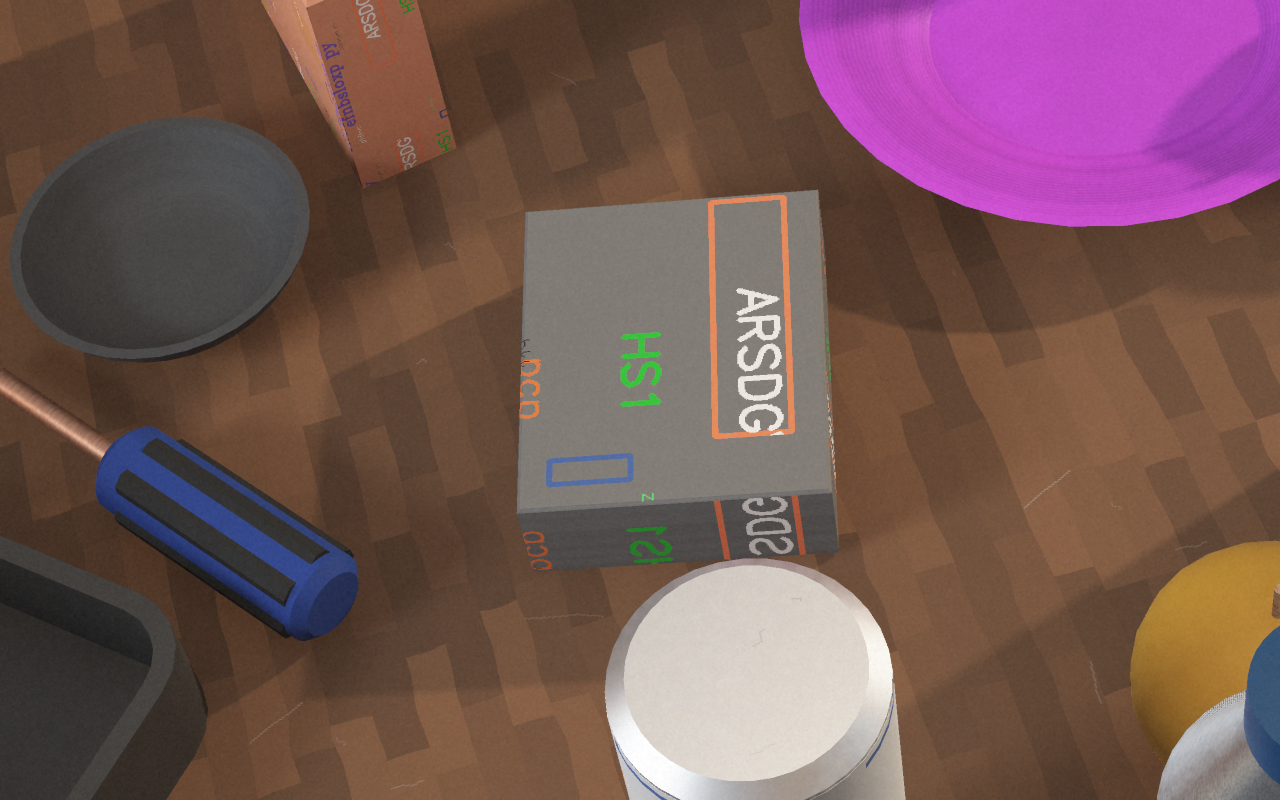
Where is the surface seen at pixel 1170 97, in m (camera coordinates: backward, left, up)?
(-0.755, -0.140, 0.080)

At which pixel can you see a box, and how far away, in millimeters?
(676, 383), 692 millimeters

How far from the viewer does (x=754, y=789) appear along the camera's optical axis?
0.510 m

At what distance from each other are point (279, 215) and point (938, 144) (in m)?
0.174

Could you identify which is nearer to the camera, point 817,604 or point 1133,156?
point 817,604

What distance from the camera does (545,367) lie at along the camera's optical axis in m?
0.699

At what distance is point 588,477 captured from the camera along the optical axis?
679mm

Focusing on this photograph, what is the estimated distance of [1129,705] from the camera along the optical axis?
65.9 centimetres

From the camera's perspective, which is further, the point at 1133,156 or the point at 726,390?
the point at 1133,156

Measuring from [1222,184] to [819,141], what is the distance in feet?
0.358

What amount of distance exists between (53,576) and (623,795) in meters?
0.145

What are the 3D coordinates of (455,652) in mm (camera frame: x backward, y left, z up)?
(-689, 44, -61)

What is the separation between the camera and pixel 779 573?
0.534 meters

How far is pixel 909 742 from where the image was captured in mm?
661

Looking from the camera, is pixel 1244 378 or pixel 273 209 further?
pixel 273 209

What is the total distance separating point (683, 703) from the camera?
0.520 meters

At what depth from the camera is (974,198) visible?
727 millimetres

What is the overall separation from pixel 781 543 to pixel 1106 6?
190 millimetres
